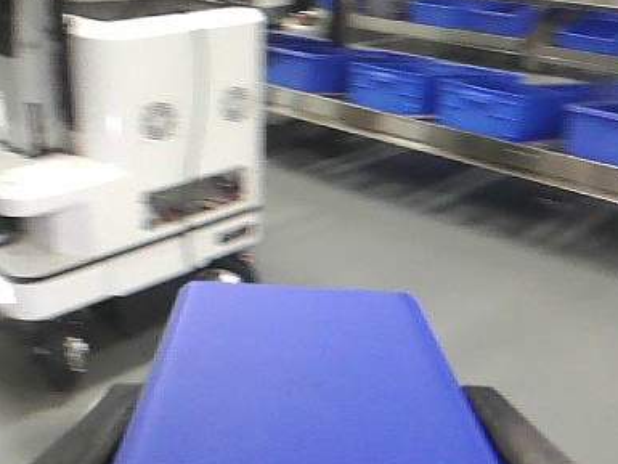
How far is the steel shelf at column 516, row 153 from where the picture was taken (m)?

It's about 2.597 metres away.

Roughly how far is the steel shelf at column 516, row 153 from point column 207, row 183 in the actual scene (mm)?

Just about 1114 millimetres.

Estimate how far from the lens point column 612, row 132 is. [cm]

Estimated at 236.7 centimetres.

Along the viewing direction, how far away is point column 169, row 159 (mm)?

Point column 169, row 159 sits about 1877 millimetres away.

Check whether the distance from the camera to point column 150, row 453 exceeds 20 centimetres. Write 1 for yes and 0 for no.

0

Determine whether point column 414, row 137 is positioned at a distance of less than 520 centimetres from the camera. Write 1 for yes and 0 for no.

1

